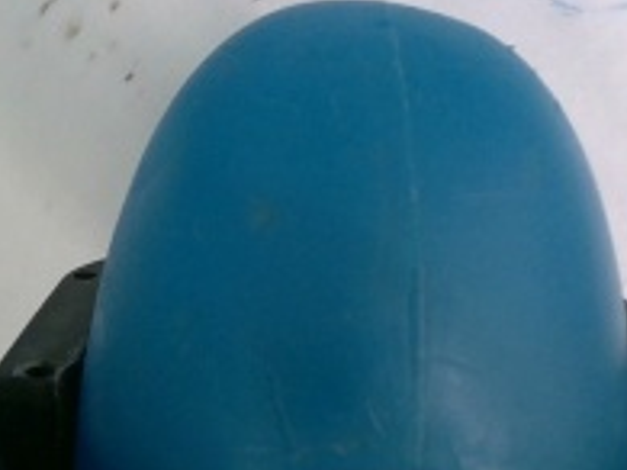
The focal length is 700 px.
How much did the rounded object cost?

I can't tell its price from the photo.

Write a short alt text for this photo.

A close-up of a smooth, rounded blue object on a whitish surface, with dark gripper parts at the edges.

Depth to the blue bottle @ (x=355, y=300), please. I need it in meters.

0.070

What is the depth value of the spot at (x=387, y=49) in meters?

0.087

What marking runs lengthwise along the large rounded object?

A thin raised seam line

